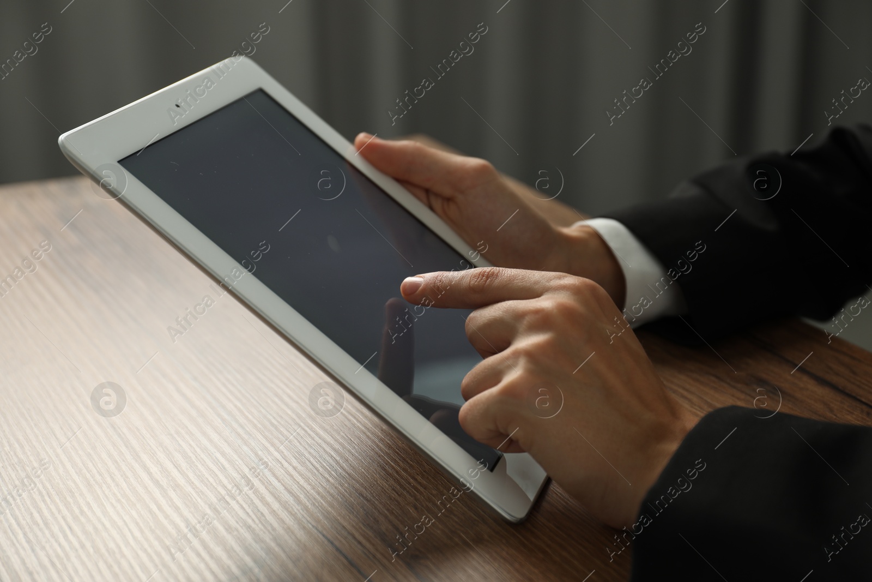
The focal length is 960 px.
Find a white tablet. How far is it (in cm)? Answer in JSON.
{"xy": [306, 249], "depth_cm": 39.7}
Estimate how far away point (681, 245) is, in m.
0.508
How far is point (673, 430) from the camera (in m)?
0.382
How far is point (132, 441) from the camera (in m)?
0.393
